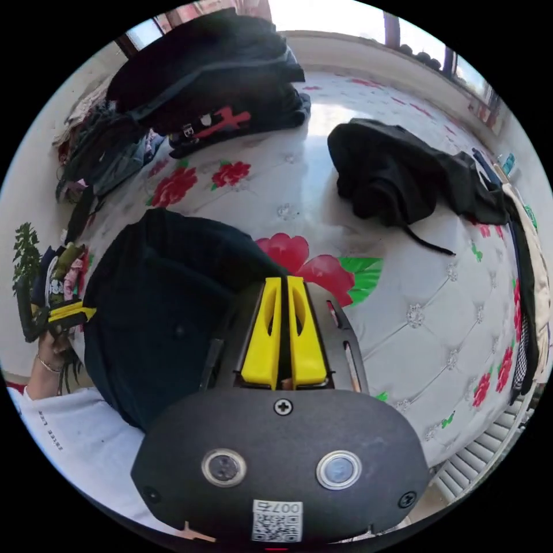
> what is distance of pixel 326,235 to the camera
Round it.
Depth: 10 in.
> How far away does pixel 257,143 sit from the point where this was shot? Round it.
About 13 in.
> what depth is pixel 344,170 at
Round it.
Its depth is about 8 in.
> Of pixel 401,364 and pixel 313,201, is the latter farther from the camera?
yes
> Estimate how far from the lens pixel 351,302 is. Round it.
It's about 9 in away.
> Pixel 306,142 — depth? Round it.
It's 12 in away.
